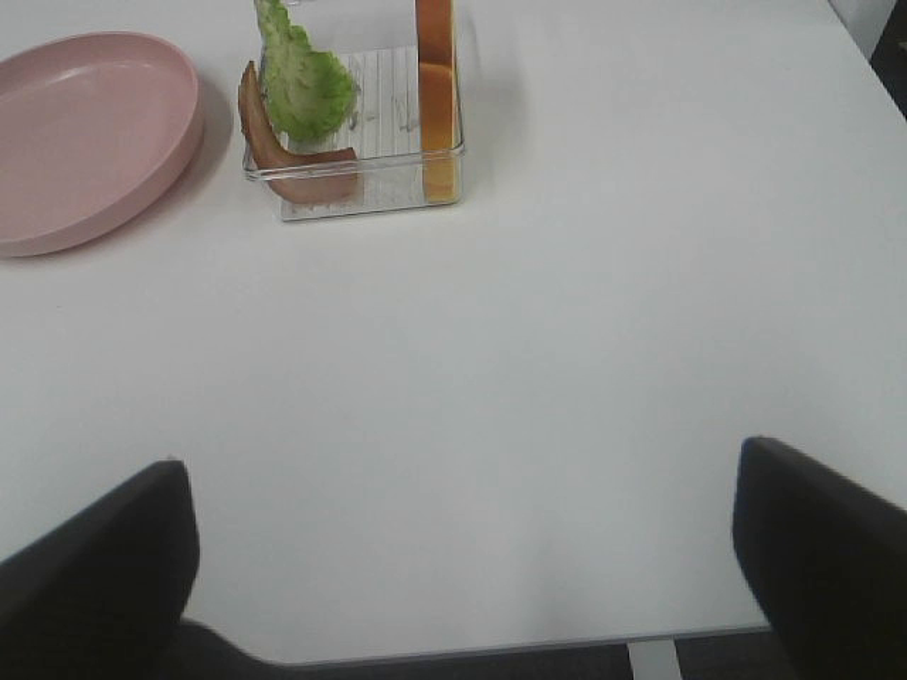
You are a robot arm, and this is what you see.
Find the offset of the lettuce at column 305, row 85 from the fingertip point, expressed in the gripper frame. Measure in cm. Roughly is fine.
9 left; 5 up; 41 forward
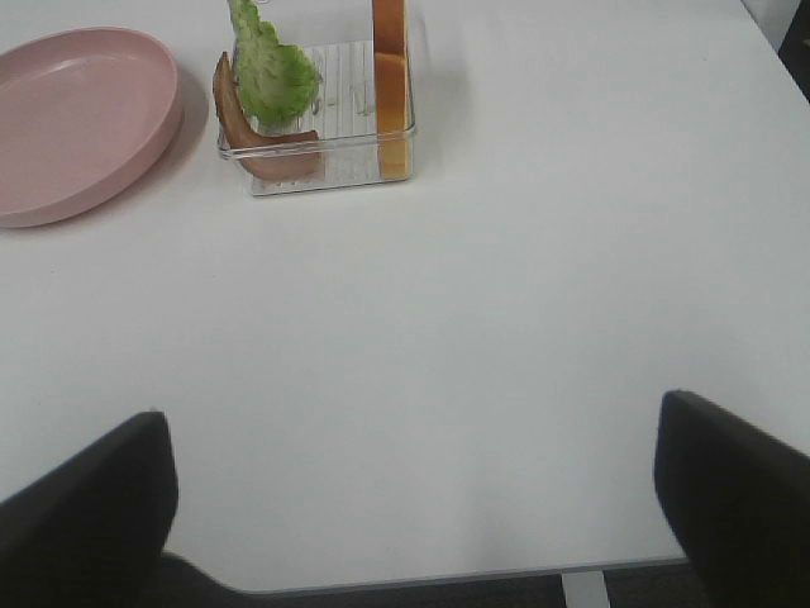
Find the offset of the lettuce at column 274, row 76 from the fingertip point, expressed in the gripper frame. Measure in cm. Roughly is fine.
9 left; 5 up; 40 forward
